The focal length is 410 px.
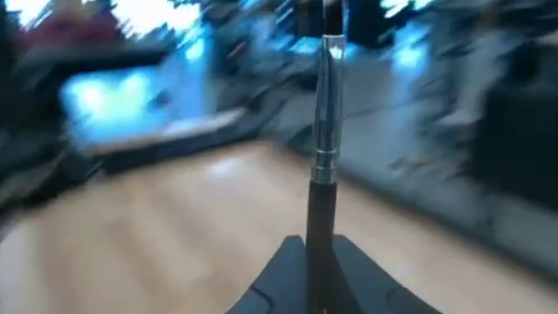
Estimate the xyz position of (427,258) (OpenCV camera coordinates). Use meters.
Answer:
(0.161, 0.110, 0.433)

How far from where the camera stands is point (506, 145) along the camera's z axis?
214.5 centimetres

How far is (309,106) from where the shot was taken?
12.710 feet

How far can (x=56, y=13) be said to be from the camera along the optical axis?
958mm

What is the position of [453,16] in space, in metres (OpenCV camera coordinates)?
(1.341, -1.067, 3.182)

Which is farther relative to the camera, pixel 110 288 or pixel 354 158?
pixel 354 158

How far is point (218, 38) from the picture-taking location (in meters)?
4.45

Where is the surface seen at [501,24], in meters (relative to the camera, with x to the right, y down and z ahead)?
(1.457, -0.864, 2.718)

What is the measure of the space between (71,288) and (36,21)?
757mm

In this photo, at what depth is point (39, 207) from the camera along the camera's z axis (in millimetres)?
539

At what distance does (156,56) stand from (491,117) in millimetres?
1833

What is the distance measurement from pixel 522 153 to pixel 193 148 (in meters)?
1.99

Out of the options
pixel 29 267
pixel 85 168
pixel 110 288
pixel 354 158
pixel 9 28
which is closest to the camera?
pixel 110 288

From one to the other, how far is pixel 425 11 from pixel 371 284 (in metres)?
4.03

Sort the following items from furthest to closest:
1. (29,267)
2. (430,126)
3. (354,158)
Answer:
(430,126)
(354,158)
(29,267)

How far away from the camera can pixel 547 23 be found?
8.327ft

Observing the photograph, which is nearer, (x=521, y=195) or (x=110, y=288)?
(x=110, y=288)

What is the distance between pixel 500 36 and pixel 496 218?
142.5 centimetres

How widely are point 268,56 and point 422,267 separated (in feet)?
14.43

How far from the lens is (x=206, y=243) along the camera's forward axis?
1.511ft

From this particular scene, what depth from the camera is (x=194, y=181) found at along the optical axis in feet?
2.02

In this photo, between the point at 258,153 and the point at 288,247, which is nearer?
the point at 288,247

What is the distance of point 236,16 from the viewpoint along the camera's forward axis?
174.77 inches
